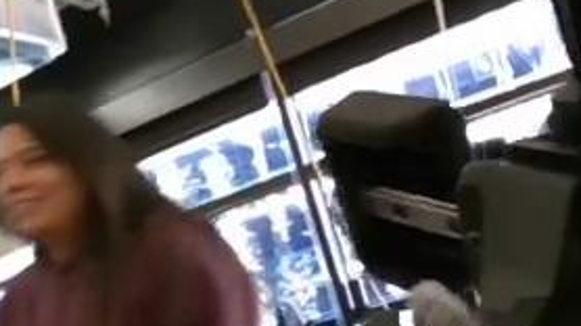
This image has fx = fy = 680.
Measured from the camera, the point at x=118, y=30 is three hundred eighty-four centimetres away.
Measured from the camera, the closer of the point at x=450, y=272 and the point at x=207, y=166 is the point at x=450, y=272.
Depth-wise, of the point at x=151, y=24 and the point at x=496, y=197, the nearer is the point at x=496, y=197.
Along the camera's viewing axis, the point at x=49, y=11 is three hundred seventy-three centimetres out.
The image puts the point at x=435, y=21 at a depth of three hundred fifteen centimetres.
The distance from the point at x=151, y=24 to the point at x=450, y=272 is three hundred seventy-one centimetres.
